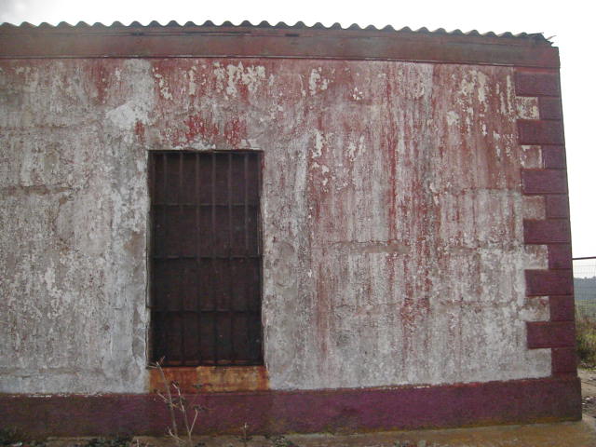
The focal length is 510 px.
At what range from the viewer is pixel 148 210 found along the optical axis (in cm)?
480

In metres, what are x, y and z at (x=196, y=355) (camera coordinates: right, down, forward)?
(-0.96, 1.25, 4.79)

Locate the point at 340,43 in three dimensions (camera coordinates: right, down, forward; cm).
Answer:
(42, -179, 503)

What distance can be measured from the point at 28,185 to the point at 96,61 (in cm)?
136

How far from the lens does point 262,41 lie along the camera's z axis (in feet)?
16.3

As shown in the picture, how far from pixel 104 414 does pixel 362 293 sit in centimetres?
264

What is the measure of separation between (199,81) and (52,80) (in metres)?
1.42

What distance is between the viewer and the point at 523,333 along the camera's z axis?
16.5 ft

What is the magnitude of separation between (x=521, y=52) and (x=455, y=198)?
1.72 m

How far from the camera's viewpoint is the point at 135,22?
490 centimetres

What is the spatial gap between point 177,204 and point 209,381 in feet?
5.57

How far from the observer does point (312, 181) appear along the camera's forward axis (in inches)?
194

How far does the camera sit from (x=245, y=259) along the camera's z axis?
4902 mm

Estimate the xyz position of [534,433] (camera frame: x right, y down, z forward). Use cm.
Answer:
(222, 198, 475)

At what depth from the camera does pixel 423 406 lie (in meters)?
4.83

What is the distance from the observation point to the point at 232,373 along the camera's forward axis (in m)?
4.71

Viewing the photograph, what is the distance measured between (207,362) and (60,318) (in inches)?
56.1

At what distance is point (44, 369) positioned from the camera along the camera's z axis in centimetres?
468
